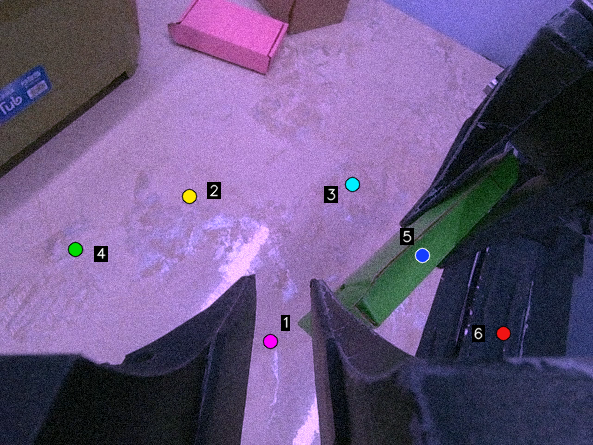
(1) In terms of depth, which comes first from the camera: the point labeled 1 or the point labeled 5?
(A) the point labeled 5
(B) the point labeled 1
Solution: A
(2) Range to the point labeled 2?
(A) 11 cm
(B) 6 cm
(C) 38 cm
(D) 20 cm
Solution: C
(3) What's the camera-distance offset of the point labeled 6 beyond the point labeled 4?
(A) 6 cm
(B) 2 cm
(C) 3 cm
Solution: A
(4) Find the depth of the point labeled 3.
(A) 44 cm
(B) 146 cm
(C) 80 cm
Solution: A
